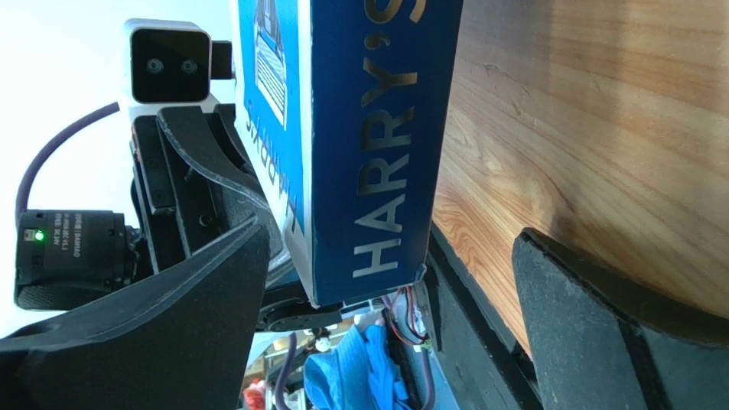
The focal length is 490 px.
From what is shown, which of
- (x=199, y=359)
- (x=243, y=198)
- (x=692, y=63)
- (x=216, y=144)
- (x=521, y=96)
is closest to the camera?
(x=692, y=63)

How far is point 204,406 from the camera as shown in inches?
4.10

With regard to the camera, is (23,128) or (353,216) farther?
(23,128)

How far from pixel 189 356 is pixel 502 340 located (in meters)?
0.201

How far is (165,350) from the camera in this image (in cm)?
8.7

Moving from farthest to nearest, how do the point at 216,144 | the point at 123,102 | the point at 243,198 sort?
the point at 123,102
the point at 216,144
the point at 243,198

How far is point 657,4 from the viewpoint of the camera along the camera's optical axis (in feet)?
0.260

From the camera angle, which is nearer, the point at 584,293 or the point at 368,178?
the point at 584,293

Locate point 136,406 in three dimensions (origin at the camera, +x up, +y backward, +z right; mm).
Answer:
(-31, -78, -35)

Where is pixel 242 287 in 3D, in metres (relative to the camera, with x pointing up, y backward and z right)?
(-0.021, -0.127, -0.030)

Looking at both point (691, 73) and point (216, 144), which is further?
point (216, 144)

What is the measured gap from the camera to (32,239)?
277mm

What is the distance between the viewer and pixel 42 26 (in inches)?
23.84

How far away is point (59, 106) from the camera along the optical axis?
647 mm

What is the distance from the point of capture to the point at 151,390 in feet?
0.271

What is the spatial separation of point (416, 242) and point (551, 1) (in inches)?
2.67

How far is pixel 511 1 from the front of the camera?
0.131 meters

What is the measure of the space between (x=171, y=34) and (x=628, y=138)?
24.6cm

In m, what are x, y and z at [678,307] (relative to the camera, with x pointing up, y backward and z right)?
(-0.018, -0.084, 0.056)

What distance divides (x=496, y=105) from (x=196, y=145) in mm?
148

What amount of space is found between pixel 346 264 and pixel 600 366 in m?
0.064

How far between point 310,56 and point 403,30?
0.74 inches

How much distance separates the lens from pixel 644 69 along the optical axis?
0.286ft
